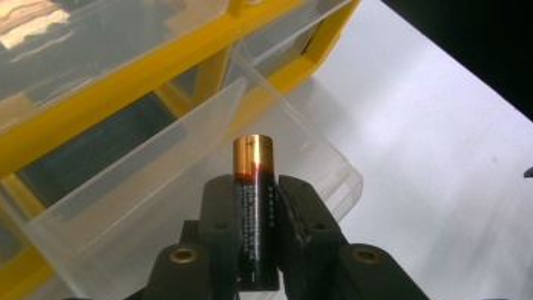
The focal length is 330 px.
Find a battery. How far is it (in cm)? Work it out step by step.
Location: (253, 175)
Endpoints: (253, 135), (259, 289)
Apparent size = √((259 − 253)² + (289 − 135)²) = 154 px
Physical size ≈ 4.1 cm
Distance = focal length × physical size ÷ apparent size = 330 × 4.1 ÷ 154 = 8.8 cm
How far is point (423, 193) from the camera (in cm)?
27.7
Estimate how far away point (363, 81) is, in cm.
31.3
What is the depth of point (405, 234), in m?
0.259
